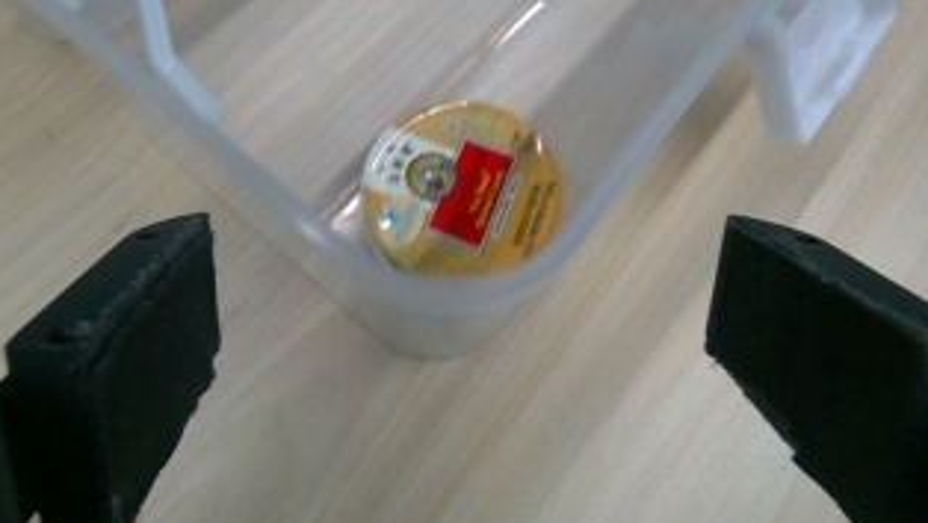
How broad is the round gold tin? Answer in a sentence.
Answer:
The breadth of the round gold tin is about 2.7 inches.
what depth is the round gold tin at
Answer in a sentence.
Answer:
The camera is separated from the round gold tin by 8.6 inches.
